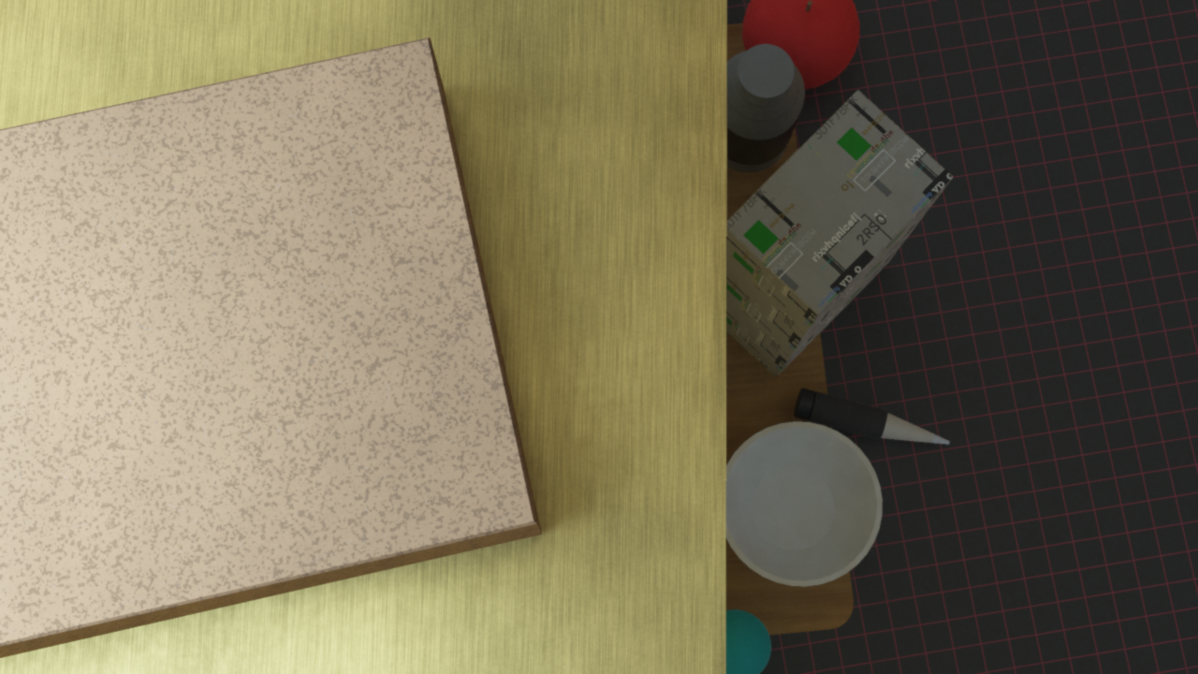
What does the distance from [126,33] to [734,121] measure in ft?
1.423

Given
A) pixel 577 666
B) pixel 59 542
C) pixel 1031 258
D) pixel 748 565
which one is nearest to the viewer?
pixel 59 542

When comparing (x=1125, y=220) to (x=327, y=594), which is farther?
(x=1125, y=220)

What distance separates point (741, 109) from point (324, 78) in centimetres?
44.3

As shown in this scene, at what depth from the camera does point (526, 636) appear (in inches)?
19.03

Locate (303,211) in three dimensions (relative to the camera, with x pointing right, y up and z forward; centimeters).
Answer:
(-8.4, 3.6, 46.2)

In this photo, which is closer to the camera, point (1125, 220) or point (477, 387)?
point (477, 387)

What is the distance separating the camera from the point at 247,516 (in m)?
0.446

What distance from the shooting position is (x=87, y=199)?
0.462 m

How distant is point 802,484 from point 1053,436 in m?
0.148

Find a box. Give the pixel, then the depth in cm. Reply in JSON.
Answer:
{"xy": [824, 229], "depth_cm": 76.8}

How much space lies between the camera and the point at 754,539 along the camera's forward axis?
2.995 ft

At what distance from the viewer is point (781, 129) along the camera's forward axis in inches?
35.07

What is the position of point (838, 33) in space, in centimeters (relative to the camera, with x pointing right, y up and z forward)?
(13.5, 17.2, 91.8)

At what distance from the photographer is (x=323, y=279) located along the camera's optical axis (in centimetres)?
45.8

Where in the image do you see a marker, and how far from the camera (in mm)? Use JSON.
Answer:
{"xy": [858, 418], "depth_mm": 917}

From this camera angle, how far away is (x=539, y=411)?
1.627 feet

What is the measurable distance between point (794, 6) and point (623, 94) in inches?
16.84

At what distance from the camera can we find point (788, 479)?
92.3cm
